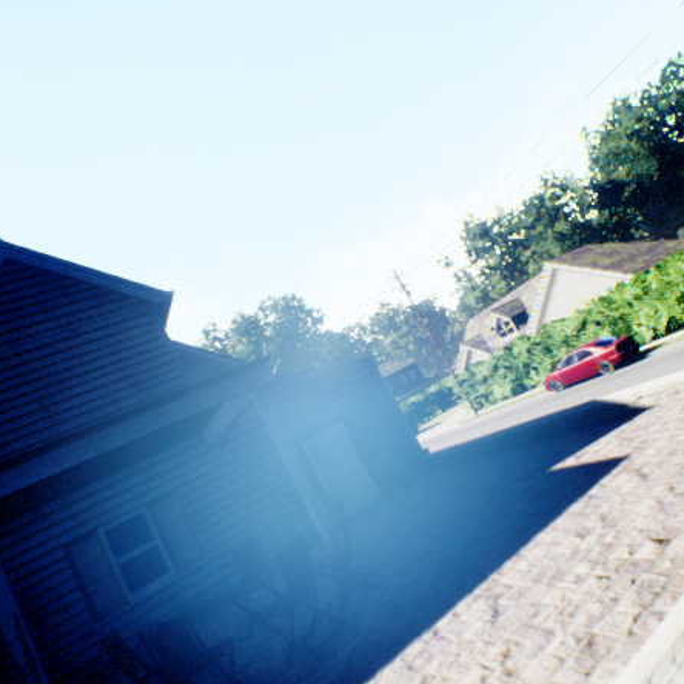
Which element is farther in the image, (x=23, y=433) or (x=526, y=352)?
(x=526, y=352)

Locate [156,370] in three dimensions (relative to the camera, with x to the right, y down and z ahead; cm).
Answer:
(-450, 72, 1164)

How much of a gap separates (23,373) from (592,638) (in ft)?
37.1

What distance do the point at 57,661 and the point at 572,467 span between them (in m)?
9.77

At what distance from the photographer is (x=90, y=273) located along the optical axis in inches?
446

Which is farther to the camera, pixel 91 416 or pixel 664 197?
pixel 664 197

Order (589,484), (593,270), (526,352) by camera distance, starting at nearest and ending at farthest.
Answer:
(589,484), (526,352), (593,270)

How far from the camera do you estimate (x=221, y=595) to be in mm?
10344

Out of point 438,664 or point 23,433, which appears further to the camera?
point 23,433

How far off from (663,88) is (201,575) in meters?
97.5

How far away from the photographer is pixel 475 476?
951 cm

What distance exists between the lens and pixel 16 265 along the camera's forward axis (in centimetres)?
1125

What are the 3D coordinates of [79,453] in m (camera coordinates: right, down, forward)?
(-3.25, 1.39, 5.86)

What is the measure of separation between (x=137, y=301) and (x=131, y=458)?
4.18 meters

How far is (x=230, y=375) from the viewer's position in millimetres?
7013

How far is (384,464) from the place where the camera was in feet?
43.2

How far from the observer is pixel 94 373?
11041 millimetres

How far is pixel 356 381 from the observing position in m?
13.8

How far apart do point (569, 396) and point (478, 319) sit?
31.5 meters

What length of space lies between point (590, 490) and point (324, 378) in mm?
8403

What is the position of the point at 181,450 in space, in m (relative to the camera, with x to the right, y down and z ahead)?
(-3.77, 2.55, 11.17)

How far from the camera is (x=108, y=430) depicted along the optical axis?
240 inches

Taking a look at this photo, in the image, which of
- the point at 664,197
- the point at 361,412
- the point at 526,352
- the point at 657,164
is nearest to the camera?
the point at 361,412
